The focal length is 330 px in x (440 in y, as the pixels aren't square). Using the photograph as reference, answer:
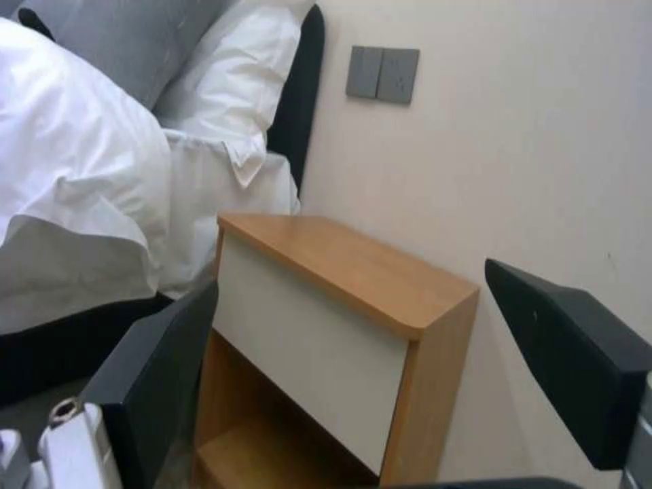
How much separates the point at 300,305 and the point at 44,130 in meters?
0.336

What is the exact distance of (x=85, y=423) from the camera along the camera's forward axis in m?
0.063

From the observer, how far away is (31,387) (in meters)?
0.500

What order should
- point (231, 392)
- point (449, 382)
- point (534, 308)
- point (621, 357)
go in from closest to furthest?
1. point (621, 357)
2. point (534, 308)
3. point (449, 382)
4. point (231, 392)

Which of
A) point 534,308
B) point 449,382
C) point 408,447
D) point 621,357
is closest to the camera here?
point 621,357

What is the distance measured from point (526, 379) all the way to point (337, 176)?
514 millimetres

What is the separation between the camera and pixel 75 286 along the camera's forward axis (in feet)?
1.393

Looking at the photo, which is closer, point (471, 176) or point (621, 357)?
point (621, 357)

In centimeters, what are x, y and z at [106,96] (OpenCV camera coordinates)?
(-30.1, -15.4, 44.9)

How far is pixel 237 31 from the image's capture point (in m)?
0.729

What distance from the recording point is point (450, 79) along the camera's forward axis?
0.664 meters

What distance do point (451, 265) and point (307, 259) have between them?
0.339 m

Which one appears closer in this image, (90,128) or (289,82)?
(90,128)

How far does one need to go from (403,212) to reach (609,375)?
2.201 ft

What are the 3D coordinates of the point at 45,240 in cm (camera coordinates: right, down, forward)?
(-29.9, -0.4, 35.0)

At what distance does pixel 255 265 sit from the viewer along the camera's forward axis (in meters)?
0.529

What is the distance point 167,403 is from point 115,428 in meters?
0.017

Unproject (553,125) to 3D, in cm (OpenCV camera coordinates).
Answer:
(39.0, -15.6, 56.5)

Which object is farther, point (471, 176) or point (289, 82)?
point (289, 82)

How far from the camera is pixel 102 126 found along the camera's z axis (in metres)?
0.408

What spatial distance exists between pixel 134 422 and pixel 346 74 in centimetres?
81.7

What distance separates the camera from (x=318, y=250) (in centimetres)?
55.0

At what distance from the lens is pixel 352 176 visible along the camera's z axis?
80.4cm
